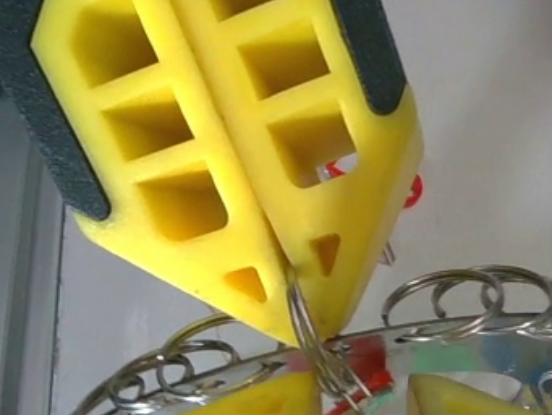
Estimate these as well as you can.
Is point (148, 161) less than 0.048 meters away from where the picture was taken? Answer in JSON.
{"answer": false}
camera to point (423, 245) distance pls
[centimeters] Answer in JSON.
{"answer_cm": 27.0}
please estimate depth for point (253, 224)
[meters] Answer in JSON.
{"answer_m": 0.092}
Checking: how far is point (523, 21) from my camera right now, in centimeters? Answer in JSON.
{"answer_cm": 32.3}
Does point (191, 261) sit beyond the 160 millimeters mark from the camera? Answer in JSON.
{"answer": false}
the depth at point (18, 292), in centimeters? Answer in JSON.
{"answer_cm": 29.5}
